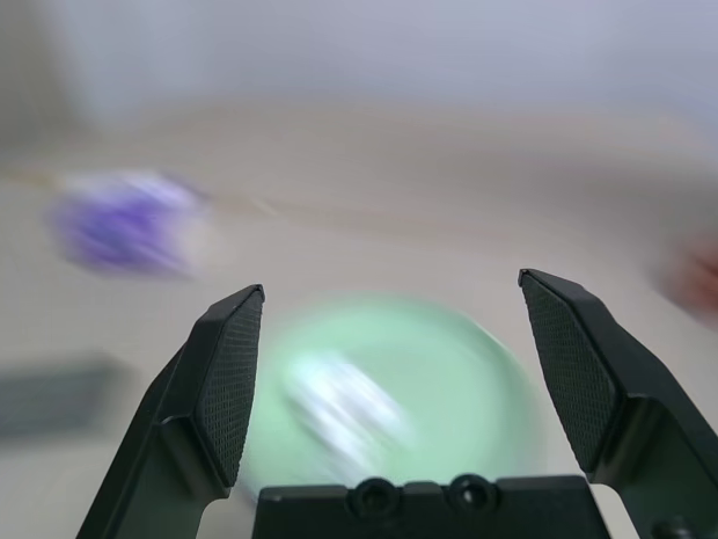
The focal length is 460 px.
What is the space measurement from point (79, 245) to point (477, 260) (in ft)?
1.504

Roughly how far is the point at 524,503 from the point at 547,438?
0.292 metres

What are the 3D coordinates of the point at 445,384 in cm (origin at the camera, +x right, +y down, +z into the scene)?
(6.8, 9.1, 36.1)

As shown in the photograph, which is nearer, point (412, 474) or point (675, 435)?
point (675, 435)

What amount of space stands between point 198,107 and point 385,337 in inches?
38.23

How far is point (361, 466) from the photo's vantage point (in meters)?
0.303

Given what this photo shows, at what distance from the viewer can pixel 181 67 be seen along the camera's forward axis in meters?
1.067

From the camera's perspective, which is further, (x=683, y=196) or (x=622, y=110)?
(x=622, y=110)

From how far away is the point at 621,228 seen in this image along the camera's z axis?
56.6 centimetres

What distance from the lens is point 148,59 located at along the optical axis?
3.494 ft

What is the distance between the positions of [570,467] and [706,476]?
0.879 ft

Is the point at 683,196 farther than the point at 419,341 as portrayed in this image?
Yes

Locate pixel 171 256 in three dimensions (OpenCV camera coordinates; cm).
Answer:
(-20.9, -1.4, 50.6)

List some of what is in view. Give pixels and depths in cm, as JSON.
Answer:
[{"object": "plate", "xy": [455, 376], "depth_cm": 36.7}]

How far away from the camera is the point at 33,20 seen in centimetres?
105.5

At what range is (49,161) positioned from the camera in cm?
82.4

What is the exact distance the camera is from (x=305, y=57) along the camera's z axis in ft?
3.313

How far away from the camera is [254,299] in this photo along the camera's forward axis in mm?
122
